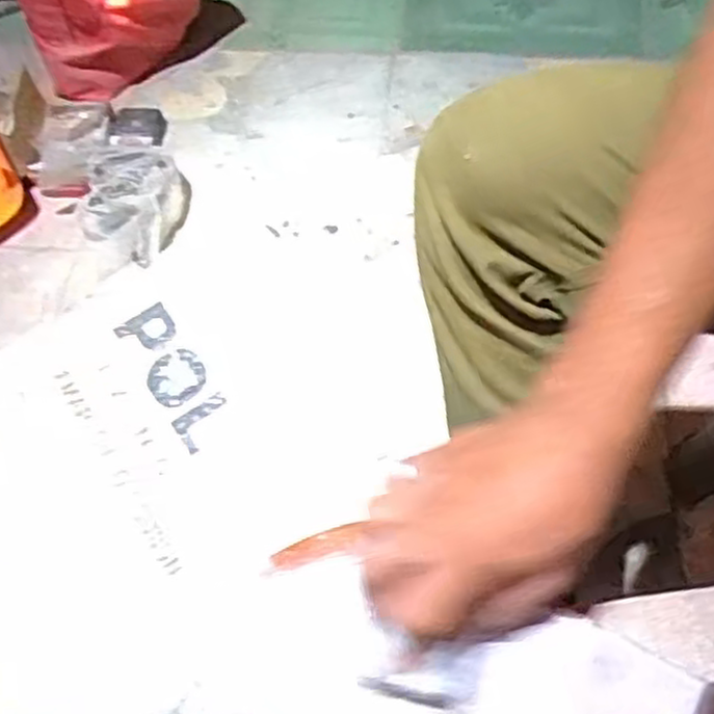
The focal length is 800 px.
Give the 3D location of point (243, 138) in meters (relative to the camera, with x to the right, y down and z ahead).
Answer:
(-0.169, -0.328, 1.203)

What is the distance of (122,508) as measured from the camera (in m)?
0.515

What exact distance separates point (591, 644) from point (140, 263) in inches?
32.24

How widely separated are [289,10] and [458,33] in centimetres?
29.1

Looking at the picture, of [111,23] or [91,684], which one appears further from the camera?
[111,23]

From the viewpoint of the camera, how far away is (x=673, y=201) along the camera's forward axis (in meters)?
0.335

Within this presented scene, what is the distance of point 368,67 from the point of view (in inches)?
48.33

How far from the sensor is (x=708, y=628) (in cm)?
46.0

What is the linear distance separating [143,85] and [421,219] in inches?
35.73

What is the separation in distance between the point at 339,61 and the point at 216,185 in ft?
0.933

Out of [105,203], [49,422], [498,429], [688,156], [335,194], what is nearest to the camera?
[688,156]

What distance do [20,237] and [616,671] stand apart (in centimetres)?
101.0

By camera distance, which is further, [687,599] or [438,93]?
[438,93]

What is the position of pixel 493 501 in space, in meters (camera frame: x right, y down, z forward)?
(0.064, 0.068, 0.374)

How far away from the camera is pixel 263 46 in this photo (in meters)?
1.271

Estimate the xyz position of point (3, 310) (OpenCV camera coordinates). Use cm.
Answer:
(-46.8, -6.3, 110.0)

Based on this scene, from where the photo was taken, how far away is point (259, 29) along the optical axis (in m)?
1.303

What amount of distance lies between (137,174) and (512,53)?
23.63 inches

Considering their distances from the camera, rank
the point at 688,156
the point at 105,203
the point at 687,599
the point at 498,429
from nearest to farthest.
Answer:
the point at 688,156 → the point at 498,429 → the point at 687,599 → the point at 105,203

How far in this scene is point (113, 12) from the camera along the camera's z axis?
1.128 m

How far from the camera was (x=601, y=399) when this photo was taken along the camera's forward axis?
362 mm

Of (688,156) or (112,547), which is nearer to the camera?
(688,156)

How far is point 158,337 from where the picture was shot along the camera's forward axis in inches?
22.29
